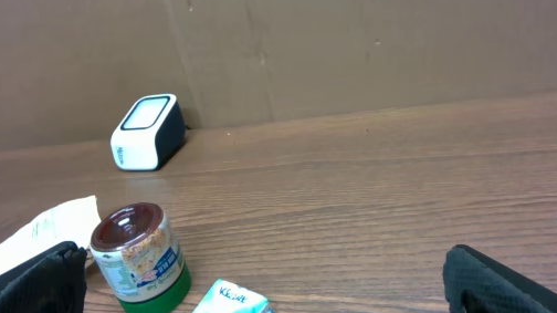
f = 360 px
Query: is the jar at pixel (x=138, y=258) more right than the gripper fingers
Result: no
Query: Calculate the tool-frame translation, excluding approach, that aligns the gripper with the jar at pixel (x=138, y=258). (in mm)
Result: left by 111, down by 145
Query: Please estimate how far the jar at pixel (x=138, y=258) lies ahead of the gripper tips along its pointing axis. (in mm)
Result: 149
